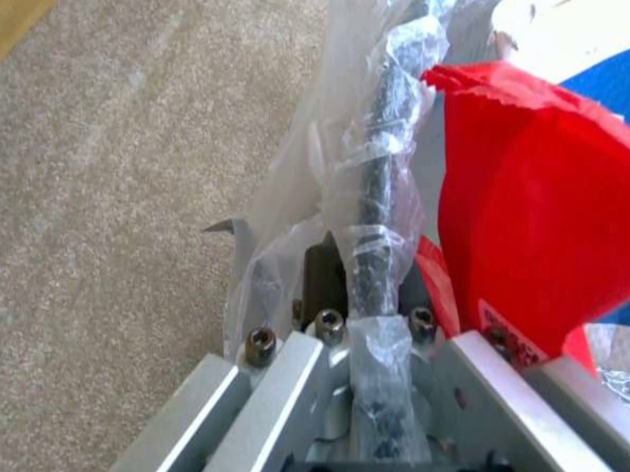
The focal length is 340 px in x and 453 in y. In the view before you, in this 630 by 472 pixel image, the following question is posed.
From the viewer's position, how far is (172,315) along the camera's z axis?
0.31 m

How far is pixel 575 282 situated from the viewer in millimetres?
83

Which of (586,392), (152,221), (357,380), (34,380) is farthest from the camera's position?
(152,221)

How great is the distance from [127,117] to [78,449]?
23.9cm

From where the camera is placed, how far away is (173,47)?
408mm

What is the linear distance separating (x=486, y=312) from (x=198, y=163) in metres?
0.33

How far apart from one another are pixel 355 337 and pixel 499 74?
70 mm

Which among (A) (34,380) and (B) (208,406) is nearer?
(B) (208,406)

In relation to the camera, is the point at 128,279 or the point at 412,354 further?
the point at 128,279

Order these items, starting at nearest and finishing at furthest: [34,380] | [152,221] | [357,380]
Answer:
[357,380] < [34,380] < [152,221]

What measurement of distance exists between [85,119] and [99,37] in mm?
86

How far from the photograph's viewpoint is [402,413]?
9.1 cm

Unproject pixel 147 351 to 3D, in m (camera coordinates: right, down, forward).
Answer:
(-0.144, 0.075, 0.295)

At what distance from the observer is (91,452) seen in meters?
0.26

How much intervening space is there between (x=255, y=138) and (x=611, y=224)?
0.36 m

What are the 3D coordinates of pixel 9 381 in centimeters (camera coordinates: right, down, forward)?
(-23.5, 8.4, 26.3)

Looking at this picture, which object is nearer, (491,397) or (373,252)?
(491,397)

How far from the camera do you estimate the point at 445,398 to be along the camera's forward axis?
90 millimetres

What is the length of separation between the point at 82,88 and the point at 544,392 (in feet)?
1.42

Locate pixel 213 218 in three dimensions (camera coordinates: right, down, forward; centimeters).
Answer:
(-10.3, -1.3, 35.2)

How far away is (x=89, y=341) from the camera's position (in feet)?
0.94

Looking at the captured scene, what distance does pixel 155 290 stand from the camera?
31.3cm

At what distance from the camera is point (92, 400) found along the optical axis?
0.27 metres
